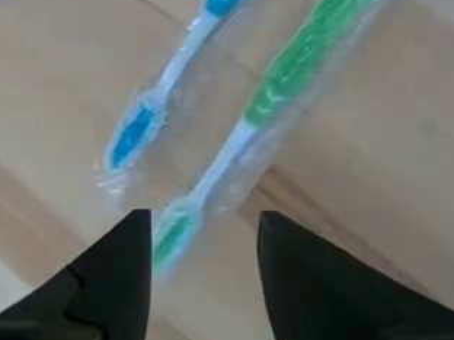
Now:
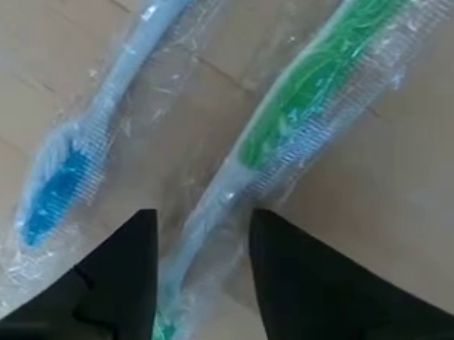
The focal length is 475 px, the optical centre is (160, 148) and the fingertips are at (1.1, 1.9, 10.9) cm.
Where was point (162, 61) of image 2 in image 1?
[203, 57]
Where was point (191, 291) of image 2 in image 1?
[210, 207]
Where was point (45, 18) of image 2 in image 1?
[133, 29]
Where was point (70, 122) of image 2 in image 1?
[145, 92]
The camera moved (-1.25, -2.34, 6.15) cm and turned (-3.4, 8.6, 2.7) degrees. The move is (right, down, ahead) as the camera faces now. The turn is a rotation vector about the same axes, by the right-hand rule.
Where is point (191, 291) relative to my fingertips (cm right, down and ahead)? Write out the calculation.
In image 1: (210, 207)
Lens distortion: small
Corrected for the turn = (210, 207) rotated by (3.4, -8.6, -2.7) degrees = (140, 178)
Shift in y = 178 - 291 = -113 px
Pixels from centre = 178 - 148 = 30 px
Depth = (focal length × move down - pixels from centre × move ahead) / shift = (475 × (-2.34) - 30 × 6.15) / (-113) = (-1111.5 - 184.5) / (-113) = -1296 / (-113) = 11.5 cm
Right of the camera = (x - centre x) × depth / focal length = (191 - 160) × 11.5 / 475 = 0.8 cm
Down from the camera = (y - centre y) × depth / focal length = (291 - 148) × 11.5 / 475 = 3.5 cm
Offset = (right, down, depth) - fingertips = (0.8, 3.5, 11.5) - (1.1, 1.9, 10.9) = (-0.3, 1.6, 0.6) cm
Between the fingers? maybe
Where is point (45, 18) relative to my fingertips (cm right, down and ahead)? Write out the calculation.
In image 1: (133, 29)
Lens distortion: small
Corrected for the turn = (133, 29) rotated by (3.4, -8.6, -2.7) degrees = (53, -1)
Shift in y = -1 - 18 = -19 px
Pixels from centre = -1 - 148 = -149 px
Depth = (focal length × move down - pixels from centre × move ahead) / shift = (475 × (-2.34) - (-149) × 6.15) / (-19) = (-1111.5 - (-916.35)) / (-19) = -195.15 / (-19) = 10.3 cm
Right of the camera = (x - centre x) × depth / focal length = (45 - 160) × 10.3 / 475 = -2.5 cm
Down from the camera = (y - centre y) × depth / focal length = (18 - 148) × 10.3 / 475 = -2.8 cm
Offset = (right, down, depth) - fingertips = (-2.5, -2.8, 10.3) - (1.1, 1.9, 10.9) = (-3.6, -4.7, -0.6) cm
Between the fingers? no
